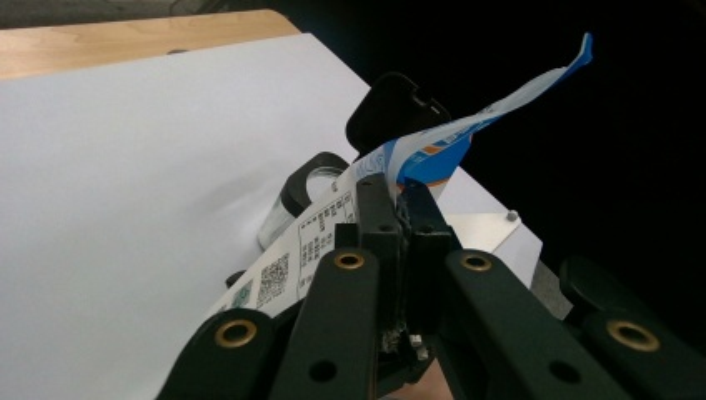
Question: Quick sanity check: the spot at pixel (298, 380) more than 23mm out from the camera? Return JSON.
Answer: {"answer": true}

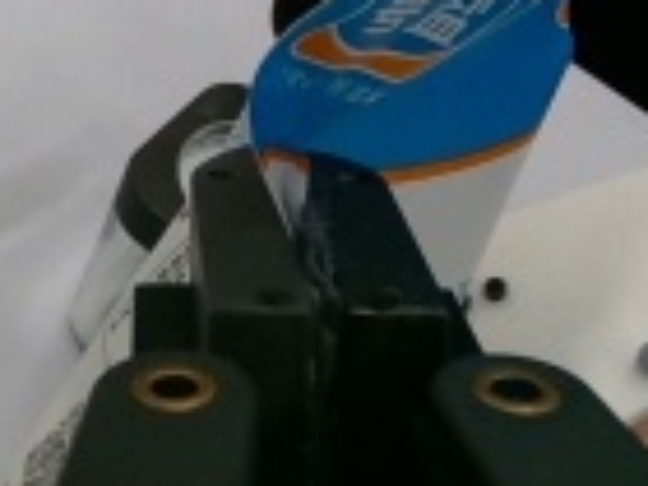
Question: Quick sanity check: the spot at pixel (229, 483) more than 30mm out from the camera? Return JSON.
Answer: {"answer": true}

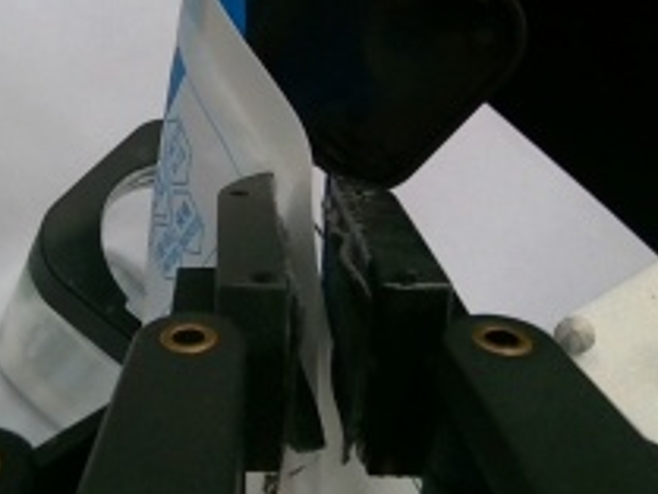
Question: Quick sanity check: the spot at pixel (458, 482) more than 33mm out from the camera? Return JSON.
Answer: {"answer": true}

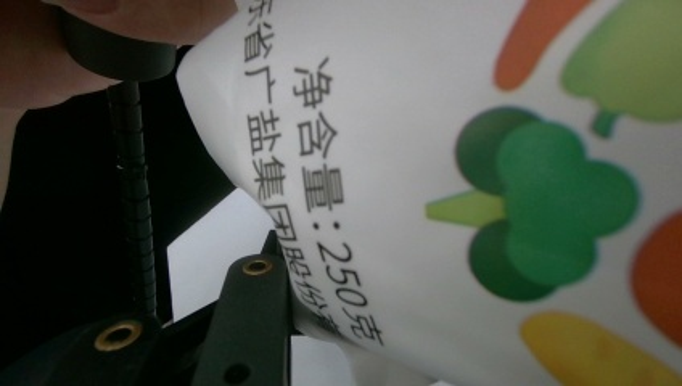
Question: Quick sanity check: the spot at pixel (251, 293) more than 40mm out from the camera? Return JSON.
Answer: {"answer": true}

